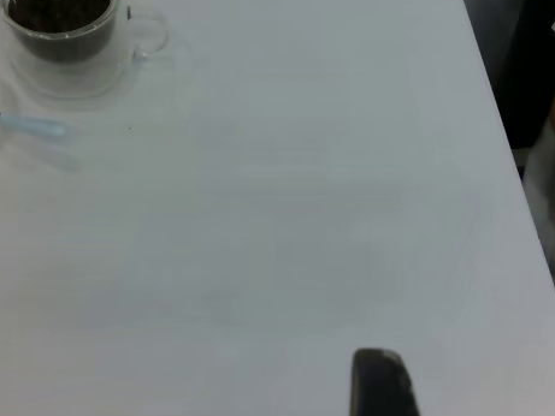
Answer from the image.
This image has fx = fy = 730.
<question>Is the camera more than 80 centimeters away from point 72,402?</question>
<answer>no</answer>
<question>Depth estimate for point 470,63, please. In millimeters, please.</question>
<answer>635 millimeters</answer>
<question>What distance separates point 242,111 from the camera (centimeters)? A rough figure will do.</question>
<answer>59 centimeters</answer>
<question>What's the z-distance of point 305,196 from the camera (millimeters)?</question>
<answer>551 millimeters</answer>
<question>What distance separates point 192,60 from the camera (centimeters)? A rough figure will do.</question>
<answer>61 centimeters</answer>
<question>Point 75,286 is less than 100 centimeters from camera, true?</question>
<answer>yes</answer>
